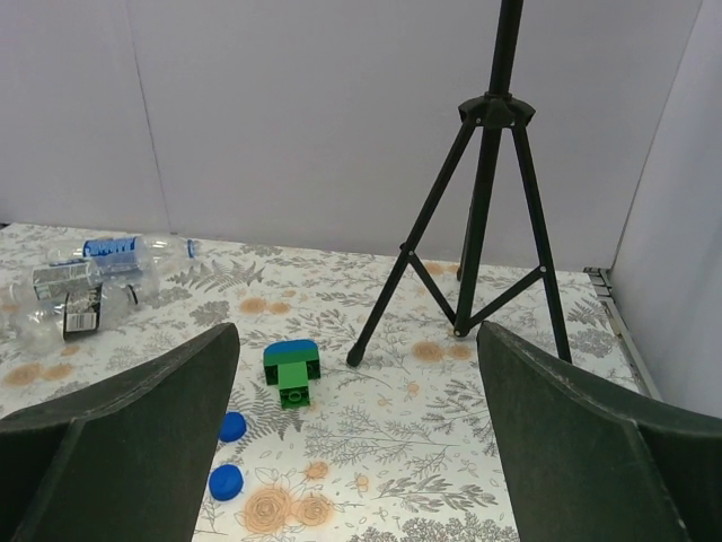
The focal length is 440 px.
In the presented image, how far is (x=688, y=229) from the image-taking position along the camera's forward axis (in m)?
0.520

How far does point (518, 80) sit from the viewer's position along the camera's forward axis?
2.011ft

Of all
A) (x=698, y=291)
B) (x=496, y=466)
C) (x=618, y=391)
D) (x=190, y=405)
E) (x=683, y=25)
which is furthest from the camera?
(x=683, y=25)

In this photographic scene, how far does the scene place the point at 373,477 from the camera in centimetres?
41.7

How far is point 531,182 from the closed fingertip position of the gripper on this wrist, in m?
0.332

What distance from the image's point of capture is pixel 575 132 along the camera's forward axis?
2.080 ft

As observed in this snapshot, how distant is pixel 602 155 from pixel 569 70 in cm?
13.3

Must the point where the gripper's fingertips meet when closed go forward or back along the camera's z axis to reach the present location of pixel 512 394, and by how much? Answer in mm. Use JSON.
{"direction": "back", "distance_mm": 35}

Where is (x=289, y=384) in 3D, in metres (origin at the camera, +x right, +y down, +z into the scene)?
(-0.077, 0.116, 0.475)

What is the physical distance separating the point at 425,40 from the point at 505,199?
0.877 feet

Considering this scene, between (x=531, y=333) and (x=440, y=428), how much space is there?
0.212 meters

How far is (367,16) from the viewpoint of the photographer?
607mm

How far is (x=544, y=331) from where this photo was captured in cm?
59.7

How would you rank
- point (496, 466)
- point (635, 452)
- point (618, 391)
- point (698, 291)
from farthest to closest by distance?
1. point (698, 291)
2. point (496, 466)
3. point (618, 391)
4. point (635, 452)

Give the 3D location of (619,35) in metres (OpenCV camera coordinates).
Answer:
(0.333, -0.310, 0.565)

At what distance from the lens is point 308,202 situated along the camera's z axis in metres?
0.768

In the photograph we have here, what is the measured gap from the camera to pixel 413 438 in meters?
0.454

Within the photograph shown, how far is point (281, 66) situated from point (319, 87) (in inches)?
2.55

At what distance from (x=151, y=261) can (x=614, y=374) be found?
70.0 centimetres

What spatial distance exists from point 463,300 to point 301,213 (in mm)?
357

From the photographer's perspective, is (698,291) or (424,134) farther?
(424,134)

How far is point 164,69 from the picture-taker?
0.693 meters

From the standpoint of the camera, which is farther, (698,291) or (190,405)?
(698,291)

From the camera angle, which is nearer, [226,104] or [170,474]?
[170,474]

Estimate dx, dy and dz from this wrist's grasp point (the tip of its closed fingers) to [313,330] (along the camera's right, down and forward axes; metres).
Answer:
(-0.064, 0.054, 0.452)

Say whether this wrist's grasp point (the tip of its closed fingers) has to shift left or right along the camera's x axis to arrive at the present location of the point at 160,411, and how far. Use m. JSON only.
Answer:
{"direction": "left", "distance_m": 0.041}

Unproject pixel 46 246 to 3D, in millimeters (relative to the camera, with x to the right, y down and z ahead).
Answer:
(-581, -54, 809)
